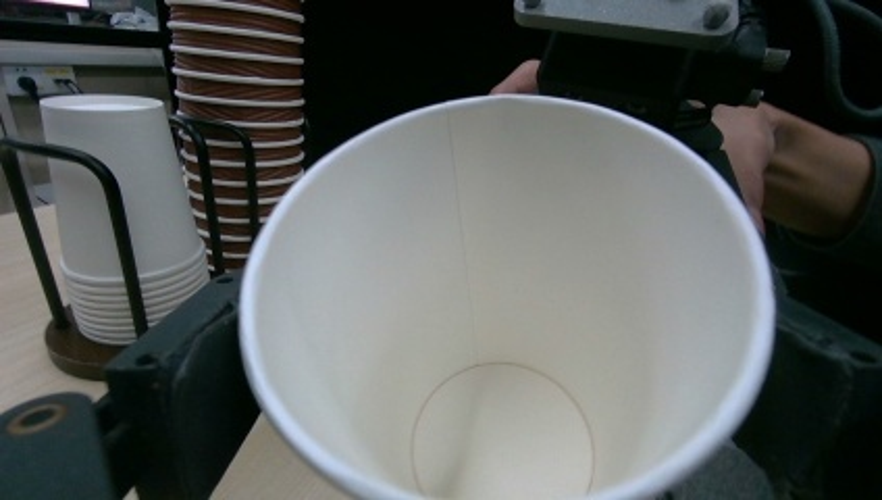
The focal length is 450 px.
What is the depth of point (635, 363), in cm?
9.2
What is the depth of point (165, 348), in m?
0.06
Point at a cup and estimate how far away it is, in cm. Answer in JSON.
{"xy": [506, 307], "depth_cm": 12.7}
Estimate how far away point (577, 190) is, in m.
0.10
